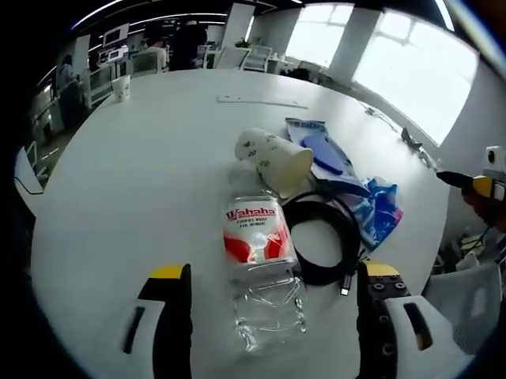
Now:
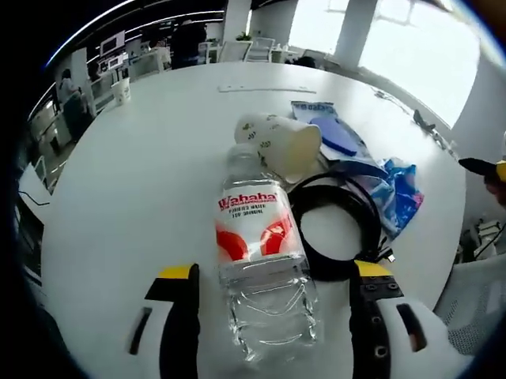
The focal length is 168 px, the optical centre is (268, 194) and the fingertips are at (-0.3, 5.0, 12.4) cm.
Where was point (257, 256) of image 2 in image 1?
[261, 259]
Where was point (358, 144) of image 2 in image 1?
[345, 164]
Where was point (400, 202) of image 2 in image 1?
[379, 218]
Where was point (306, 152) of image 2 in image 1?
[299, 172]
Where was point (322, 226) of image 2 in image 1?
[310, 237]
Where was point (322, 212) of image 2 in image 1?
[310, 225]
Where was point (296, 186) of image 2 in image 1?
[288, 201]
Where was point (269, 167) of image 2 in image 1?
[266, 183]
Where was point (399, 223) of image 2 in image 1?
[378, 237]
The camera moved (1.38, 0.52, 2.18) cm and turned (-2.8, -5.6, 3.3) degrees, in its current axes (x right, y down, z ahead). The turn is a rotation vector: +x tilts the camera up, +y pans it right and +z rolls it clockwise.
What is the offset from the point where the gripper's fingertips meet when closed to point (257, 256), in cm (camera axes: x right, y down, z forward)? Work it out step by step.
Same point in image 1: (261, 259)
Lens distortion: small
Corrected for the turn = (261, 259) rotated by (2.8, 5.6, -3.3) degrees = (281, 250)
Disparity in x = 281 - 257 = 24 px
Pixels from centre = 281 - 268 = 13 px
Depth = (focal length * move right - pixels from centre * move ahead) / disparity = (168 * 1.38 - 13 * 2.18) / 24 = (231.84 - 28.34) / 24 = 203.5 / 24 = 8.5 cm
Right of the camera: about -0.6 cm
Down from the camera: about 3.3 cm
From the fingertips = (right, down, depth) - fingertips = (-0.6, 3.3, 8.5) - (-0.3, 5.0, 12.4) = (-0.3, -1.7, -3.9) cm
If I closed now, would that point be between the fingertips? maybe
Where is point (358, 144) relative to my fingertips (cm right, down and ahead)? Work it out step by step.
Same point in image 1: (345, 164)
Lens distortion: too large to triangulate
Depth by eye: about 25.8 cm
Right of the camera: about 16.1 cm
Down from the camera: about -8.8 cm
From the fingertips = (right, down, depth) - fingertips = (16.1, -8.8, 25.8) - (-0.3, 5.0, 12.4) = (16.4, -13.8, 13.4) cm
If I closed now, would that point be between the fingertips? no
